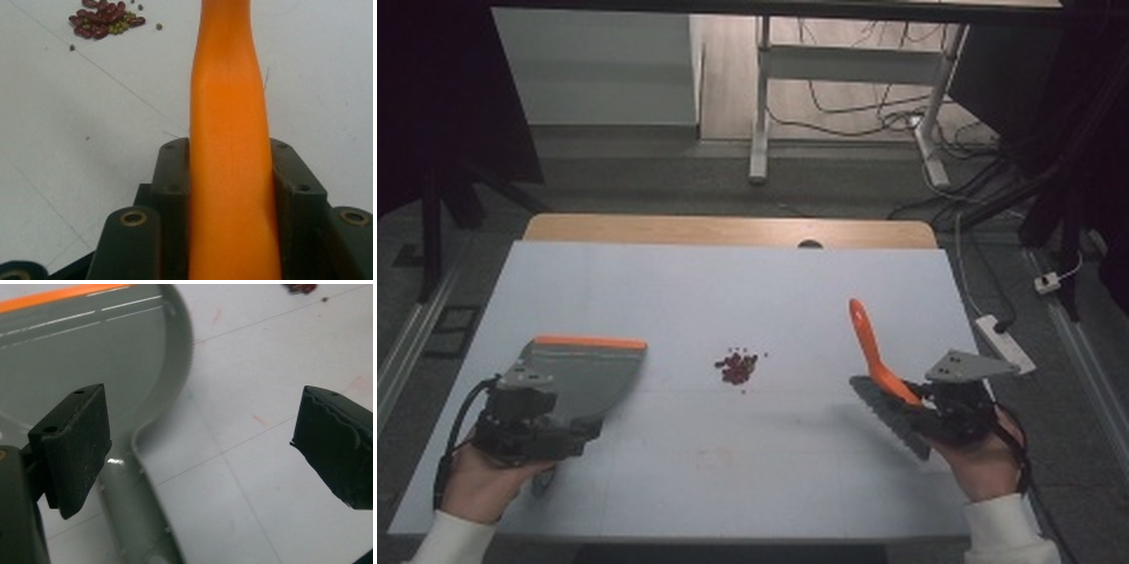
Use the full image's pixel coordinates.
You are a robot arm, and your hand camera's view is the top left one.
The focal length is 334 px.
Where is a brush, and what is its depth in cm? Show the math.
Pixel: (230, 131)
Edges: (188, 146), (270, 146)
Apparent size = 270 − 188 = 82 px
True size ≈ 2.2 cm
Depth = focal length × true size ÷ apparent size = 334 × 2.2 ÷ 82 = 9.0 cm
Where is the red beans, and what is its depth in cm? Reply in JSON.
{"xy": [102, 17], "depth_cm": 28.6}
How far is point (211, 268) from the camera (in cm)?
7.6
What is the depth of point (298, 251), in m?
0.08
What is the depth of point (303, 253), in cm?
7.7
